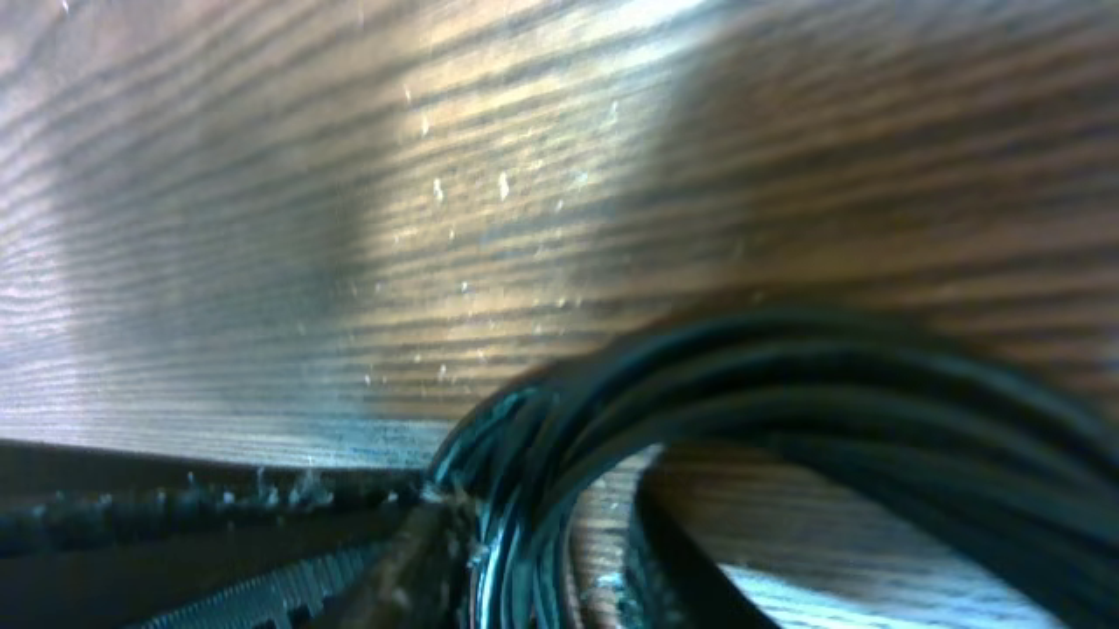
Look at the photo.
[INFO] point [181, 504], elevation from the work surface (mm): 42
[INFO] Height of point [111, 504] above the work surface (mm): 48
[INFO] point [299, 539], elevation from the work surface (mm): 34
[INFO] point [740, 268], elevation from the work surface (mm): 0
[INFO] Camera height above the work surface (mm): 74
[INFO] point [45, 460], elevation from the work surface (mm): 49
